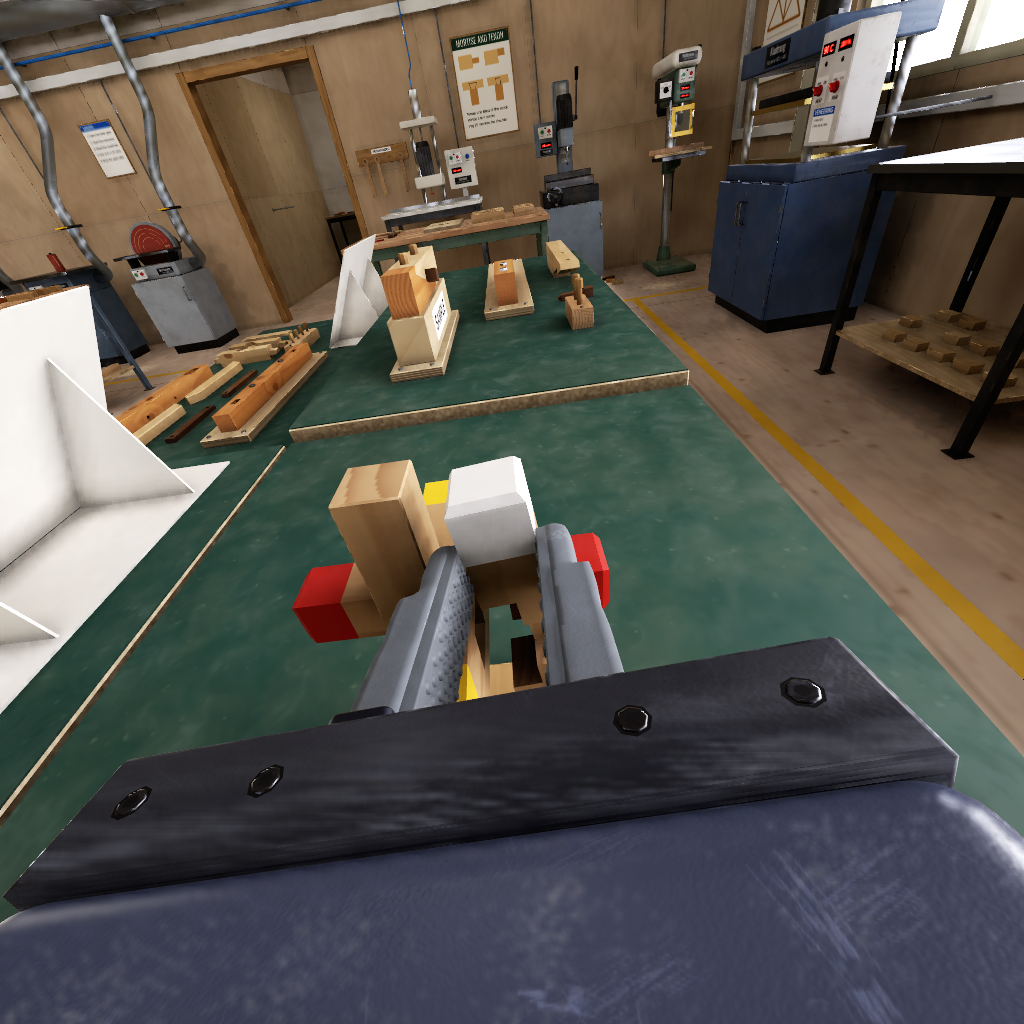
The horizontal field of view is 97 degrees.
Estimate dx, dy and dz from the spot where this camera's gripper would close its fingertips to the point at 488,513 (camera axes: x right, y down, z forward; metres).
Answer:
(-0.004, -0.016, -0.018)

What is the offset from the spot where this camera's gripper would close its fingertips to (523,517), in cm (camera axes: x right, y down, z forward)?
(0.6, -1.5, -1.7)

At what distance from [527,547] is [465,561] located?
2.1cm

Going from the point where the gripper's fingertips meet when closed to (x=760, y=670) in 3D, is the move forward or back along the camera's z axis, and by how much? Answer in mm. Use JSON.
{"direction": "back", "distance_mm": 96}

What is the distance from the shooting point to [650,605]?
14.76 inches

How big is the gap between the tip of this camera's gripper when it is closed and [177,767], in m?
0.102

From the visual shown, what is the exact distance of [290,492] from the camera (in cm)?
61.2

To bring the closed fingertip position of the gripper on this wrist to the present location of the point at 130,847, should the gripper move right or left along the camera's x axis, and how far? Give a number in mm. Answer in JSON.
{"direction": "left", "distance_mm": 46}

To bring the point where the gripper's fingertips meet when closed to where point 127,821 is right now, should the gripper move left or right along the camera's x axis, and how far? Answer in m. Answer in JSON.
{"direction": "left", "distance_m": 0.049}

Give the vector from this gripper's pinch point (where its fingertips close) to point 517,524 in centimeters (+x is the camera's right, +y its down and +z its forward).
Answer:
(0.4, -1.3, -1.5)

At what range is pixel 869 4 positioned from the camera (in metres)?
2.817

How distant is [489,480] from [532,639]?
0.099 meters

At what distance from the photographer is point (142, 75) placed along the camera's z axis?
4133 mm

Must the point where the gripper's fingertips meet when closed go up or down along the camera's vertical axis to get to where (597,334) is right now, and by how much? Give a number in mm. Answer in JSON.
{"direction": "up", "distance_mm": 368}

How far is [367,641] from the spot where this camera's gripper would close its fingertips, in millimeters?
280

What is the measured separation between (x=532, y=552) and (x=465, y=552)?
2.2cm

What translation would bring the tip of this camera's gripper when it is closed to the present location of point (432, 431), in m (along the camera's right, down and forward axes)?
(-0.121, -0.142, 0.542)

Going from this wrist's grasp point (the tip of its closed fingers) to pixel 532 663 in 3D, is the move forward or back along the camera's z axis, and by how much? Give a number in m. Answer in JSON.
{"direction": "forward", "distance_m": 0.046}

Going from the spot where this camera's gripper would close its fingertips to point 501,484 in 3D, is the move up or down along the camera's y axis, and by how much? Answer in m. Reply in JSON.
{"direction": "up", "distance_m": 0.025}

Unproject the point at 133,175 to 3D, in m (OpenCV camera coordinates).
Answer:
(-3.853, -3.425, 4.570)
